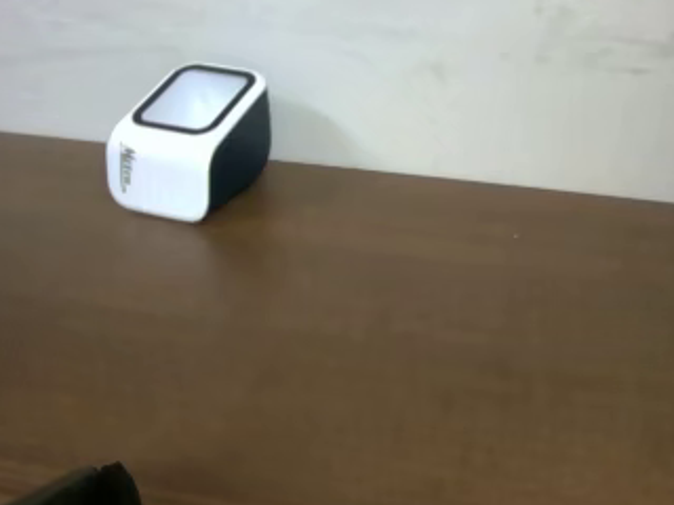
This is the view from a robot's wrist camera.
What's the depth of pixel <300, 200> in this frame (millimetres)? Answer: 584 mm.
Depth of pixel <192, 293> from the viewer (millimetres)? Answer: 463 mm.
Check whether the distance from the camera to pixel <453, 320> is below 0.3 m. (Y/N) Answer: N.
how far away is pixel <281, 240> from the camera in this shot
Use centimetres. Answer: 52.5 cm.
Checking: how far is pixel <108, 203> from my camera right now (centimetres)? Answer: 58.3 cm.
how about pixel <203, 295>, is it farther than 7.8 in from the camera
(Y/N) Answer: Y.
